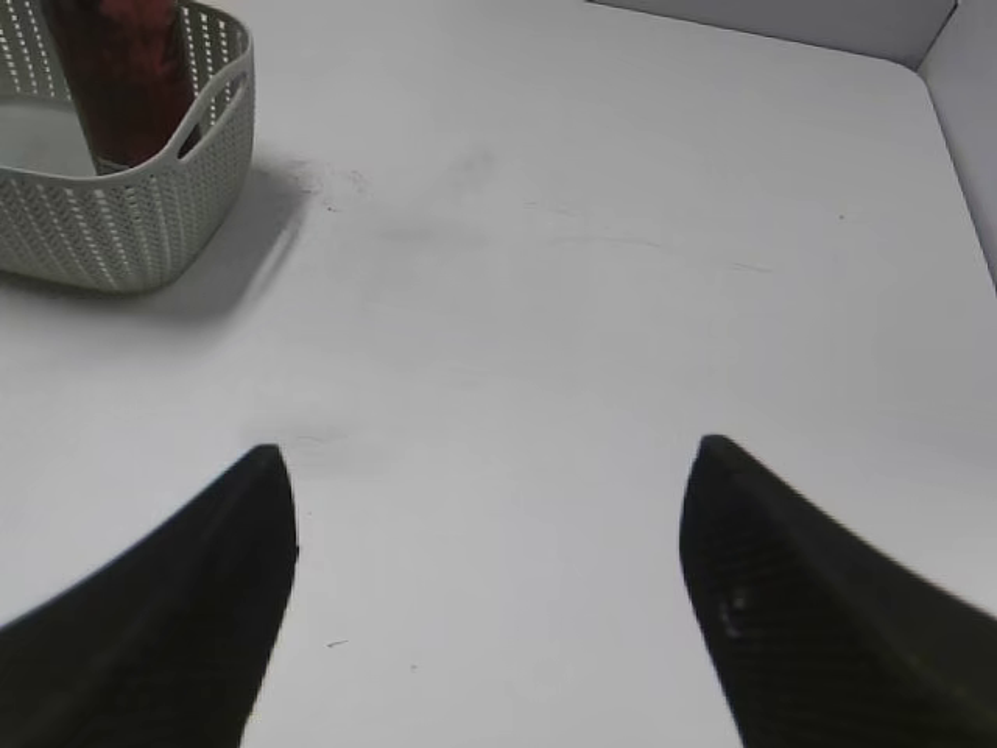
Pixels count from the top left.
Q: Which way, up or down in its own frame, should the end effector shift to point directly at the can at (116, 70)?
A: For pointing at the can at (116, 70), the required vertical shift in the gripper's frame is up.
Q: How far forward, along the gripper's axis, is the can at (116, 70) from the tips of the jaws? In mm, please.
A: The can at (116, 70) is 275 mm ahead.
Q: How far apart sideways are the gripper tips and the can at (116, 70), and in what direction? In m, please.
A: 0.166 m left to line up with the can at (116, 70).
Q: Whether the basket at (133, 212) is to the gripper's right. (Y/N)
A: N
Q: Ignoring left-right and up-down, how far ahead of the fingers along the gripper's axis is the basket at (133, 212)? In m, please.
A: 0.234 m ahead.
